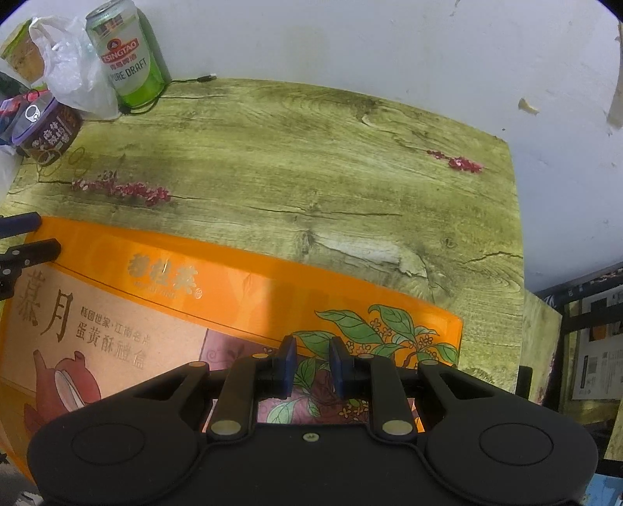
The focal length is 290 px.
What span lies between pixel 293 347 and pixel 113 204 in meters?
0.273

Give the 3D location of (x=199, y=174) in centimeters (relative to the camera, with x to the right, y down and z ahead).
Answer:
(-11.4, -9.9, 26.7)

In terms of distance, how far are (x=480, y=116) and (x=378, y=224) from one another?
21.2 centimetres

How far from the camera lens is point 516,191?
27.1cm

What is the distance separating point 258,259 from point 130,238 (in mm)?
100

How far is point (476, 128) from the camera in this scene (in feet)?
0.974

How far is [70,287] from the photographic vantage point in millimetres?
170

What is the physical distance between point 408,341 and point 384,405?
10.8 cm

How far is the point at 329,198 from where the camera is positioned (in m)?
0.259

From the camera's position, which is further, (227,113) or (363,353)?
(227,113)

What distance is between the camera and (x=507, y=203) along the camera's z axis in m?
0.265

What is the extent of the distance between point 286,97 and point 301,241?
0.190 meters

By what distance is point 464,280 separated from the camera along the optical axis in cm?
23.9

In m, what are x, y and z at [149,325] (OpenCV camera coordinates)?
(-0.105, 0.034, 0.166)

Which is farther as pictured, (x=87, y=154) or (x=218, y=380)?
(x=87, y=154)

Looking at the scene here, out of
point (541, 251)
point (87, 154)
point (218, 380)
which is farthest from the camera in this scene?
point (541, 251)

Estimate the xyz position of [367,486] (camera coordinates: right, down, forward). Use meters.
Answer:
(0.010, 0.037, 0.040)

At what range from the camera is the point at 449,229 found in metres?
0.253

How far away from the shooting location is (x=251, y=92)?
0.305 m

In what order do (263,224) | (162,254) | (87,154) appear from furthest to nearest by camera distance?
(87,154) > (263,224) > (162,254)

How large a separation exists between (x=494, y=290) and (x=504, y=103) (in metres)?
0.221

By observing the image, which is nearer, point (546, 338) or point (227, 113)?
point (227, 113)

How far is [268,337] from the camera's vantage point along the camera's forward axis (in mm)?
168
